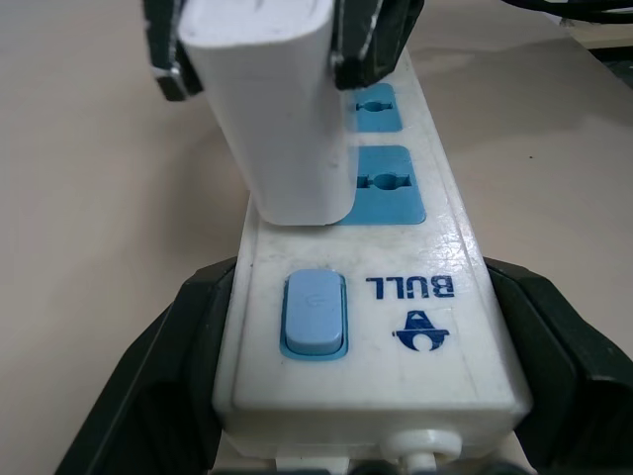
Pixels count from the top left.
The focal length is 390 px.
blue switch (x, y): (x=315, y=315)
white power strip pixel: (x=396, y=328)
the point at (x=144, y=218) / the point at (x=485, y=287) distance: 125 millimeters
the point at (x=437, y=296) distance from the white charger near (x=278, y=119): 47 millimeters
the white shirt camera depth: White shirt not found
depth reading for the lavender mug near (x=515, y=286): Lavender mug not found
